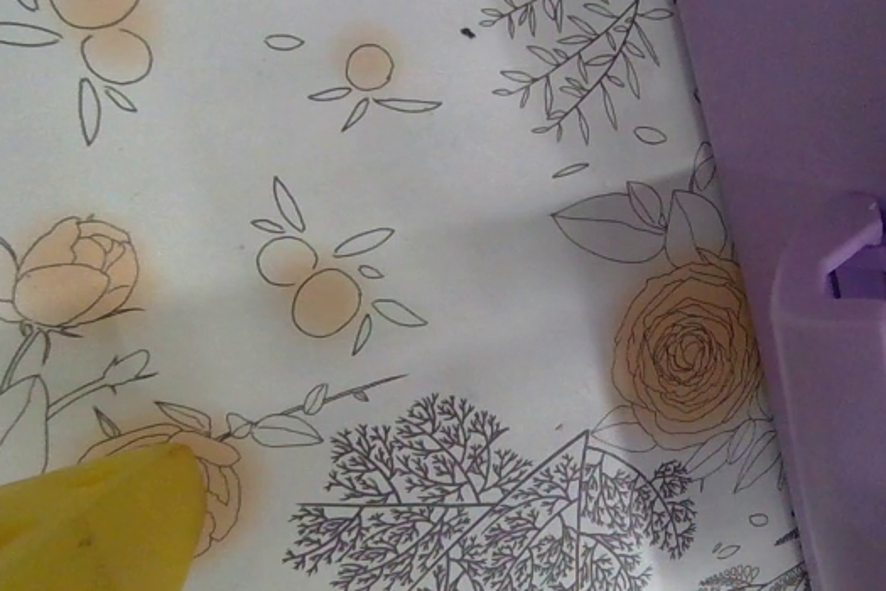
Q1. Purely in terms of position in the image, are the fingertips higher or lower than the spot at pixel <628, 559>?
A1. higher

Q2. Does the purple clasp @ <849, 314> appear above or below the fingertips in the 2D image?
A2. above

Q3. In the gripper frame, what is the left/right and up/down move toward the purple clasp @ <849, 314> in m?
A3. 0.036 right, then 0.031 up

